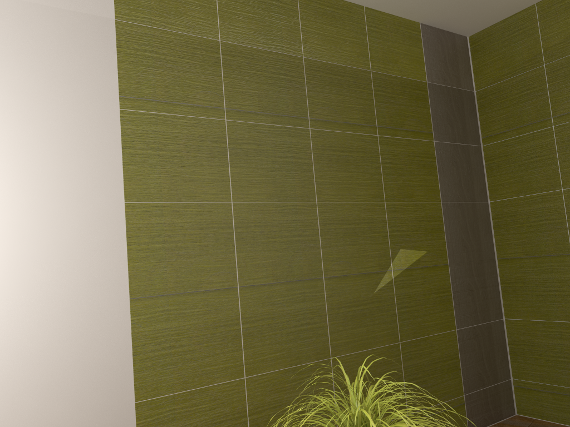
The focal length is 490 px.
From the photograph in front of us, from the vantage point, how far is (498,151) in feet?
11.5

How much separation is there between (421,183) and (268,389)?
164cm

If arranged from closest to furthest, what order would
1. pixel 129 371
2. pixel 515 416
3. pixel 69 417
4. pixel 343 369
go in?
pixel 343 369 < pixel 69 417 < pixel 129 371 < pixel 515 416

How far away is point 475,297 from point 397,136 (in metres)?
1.22

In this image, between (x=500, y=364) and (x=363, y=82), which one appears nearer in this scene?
(x=363, y=82)

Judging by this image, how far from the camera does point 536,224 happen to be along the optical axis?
3.29 m

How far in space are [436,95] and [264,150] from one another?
1.51m

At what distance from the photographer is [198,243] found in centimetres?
229

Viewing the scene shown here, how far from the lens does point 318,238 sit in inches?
105

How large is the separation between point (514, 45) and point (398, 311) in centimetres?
202

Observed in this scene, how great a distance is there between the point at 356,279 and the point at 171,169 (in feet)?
3.97

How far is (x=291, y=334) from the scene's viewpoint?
2502 mm

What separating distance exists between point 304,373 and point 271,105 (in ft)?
4.61

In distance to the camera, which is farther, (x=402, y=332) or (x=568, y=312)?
(x=568, y=312)

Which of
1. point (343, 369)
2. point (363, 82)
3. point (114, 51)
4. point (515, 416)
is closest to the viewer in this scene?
point (343, 369)

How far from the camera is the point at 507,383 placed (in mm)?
3421

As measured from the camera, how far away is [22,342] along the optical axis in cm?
185

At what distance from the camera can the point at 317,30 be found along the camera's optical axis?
9.43 feet

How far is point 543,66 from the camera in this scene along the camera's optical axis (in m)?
3.24

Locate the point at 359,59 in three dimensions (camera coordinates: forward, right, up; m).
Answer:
(3.04, 0.46, 0.95)

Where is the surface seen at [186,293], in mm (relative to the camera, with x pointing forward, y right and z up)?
(2224, -445, -360)

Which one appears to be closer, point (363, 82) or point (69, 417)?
point (69, 417)

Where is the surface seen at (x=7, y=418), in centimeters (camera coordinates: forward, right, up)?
(179, -101, -75)
